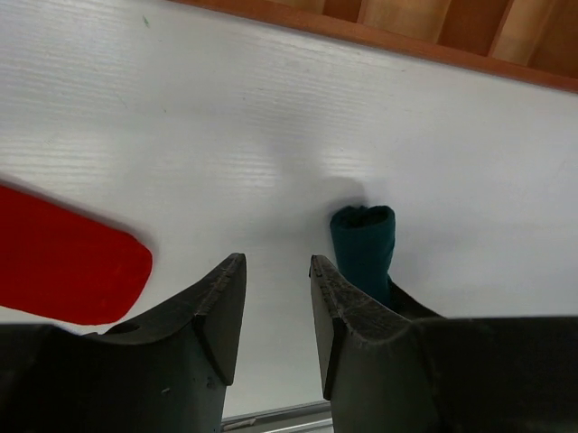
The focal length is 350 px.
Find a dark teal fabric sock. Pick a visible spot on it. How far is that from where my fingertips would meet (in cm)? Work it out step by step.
Where the fingertips would meet: at (277, 260), depth ≈ 14.9 cm
Dark teal fabric sock: at (362, 230), depth ≈ 24.4 cm
Ahead = object depth − fingertip depth = 24.4 − 14.9 = 9.5 cm
Right of the fingertips ≈ 5.5 cm
Down from the fingertips ≈ -1.0 cm
Distance = √(ahead² + right² + down²) = √(9.5² + 5.5² + (-1.0)²) = 11.0 cm
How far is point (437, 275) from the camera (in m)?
0.348
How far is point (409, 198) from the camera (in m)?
0.289
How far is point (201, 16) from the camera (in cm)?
18.6
